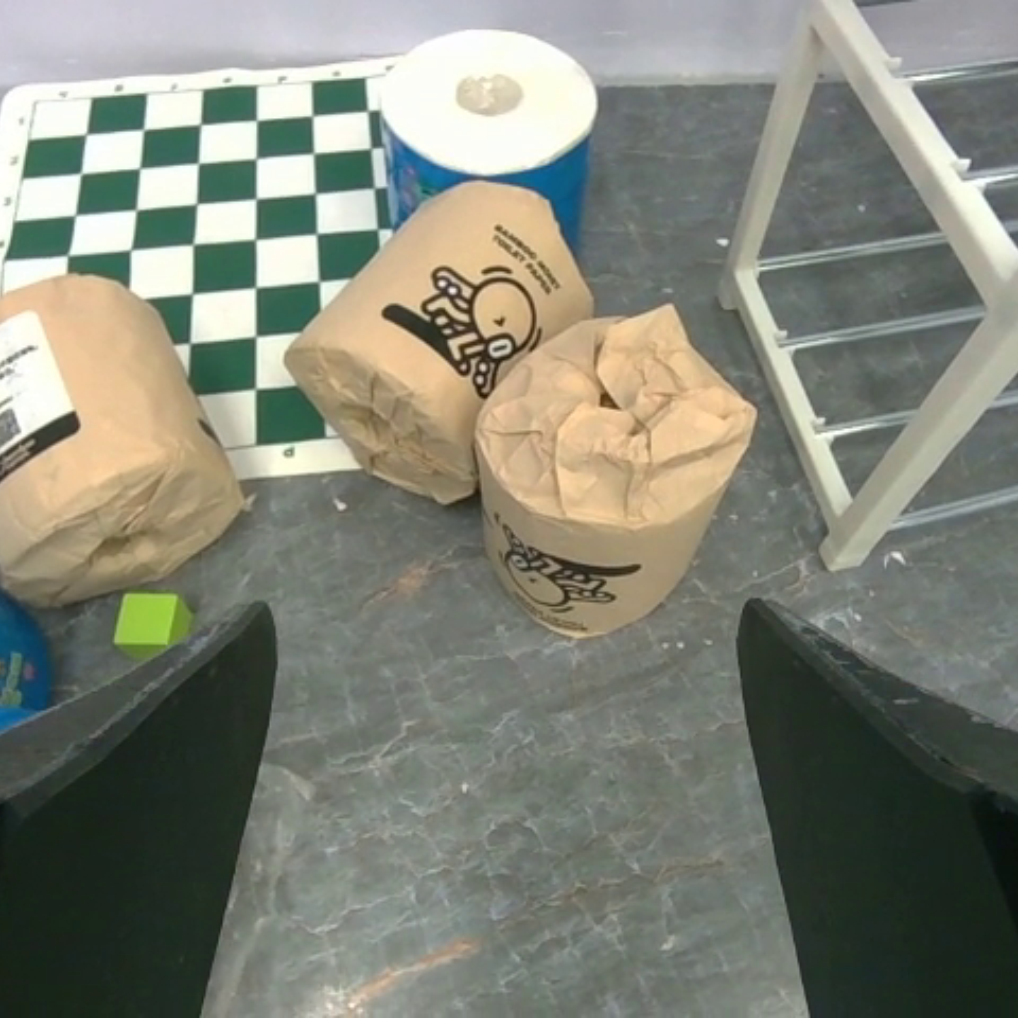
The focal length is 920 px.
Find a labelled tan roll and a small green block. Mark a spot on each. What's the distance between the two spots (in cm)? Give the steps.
Labelled tan roll: pixel (469, 287), depth ≈ 40.5 cm
Small green block: pixel (151, 613), depth ≈ 41.7 cm
Difference across the image ≈ 20.6 cm
Depth difference = 41.7 - 40.5 = 1.2 cm
Total distance = sqrt(difference across the image^2 + depth difference^2) = sqrt(20.6^2 + 1.2^2) = 20.6 cm
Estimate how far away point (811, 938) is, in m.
0.114
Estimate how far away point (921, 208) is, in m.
0.586
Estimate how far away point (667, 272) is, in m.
0.554
